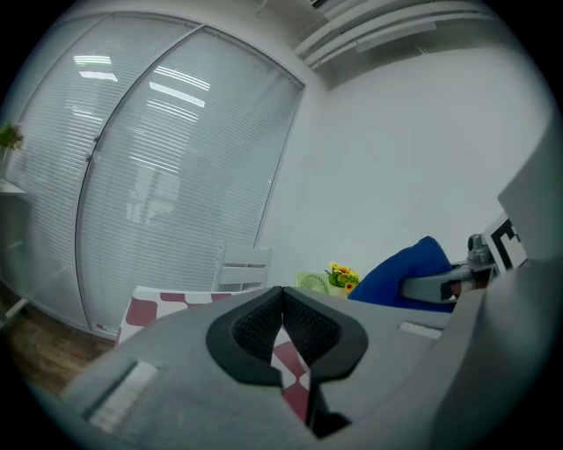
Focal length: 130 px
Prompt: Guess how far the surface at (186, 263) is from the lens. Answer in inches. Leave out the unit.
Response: 25

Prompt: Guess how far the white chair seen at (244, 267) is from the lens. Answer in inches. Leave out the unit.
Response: 31

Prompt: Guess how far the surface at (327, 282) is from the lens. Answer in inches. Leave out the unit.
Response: 16

